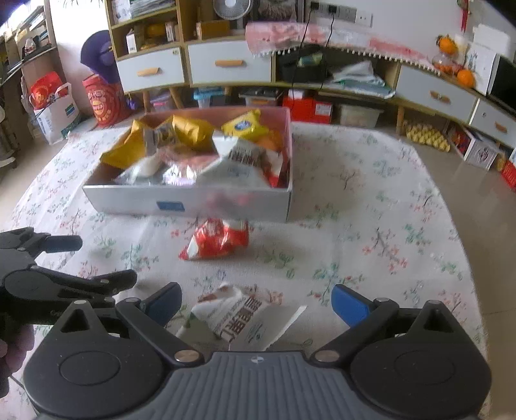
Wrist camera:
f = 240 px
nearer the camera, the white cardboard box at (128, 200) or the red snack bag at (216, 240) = the red snack bag
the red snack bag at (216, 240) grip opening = 3.6 cm
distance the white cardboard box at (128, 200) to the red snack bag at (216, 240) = 12.7 cm
